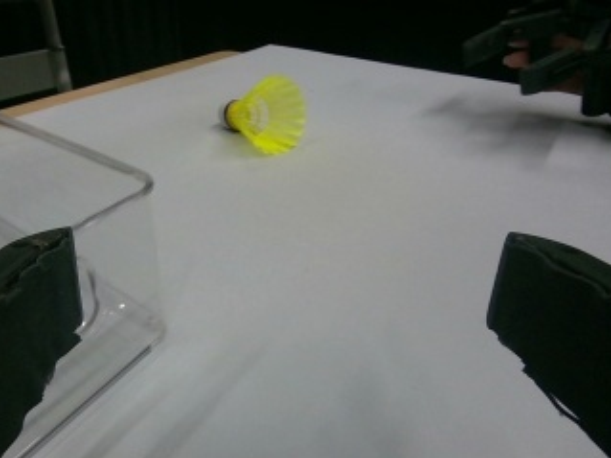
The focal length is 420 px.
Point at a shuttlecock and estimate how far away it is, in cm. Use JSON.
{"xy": [267, 115], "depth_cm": 36.1}
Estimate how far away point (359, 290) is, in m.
0.22
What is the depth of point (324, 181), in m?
0.32
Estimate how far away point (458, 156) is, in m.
0.36
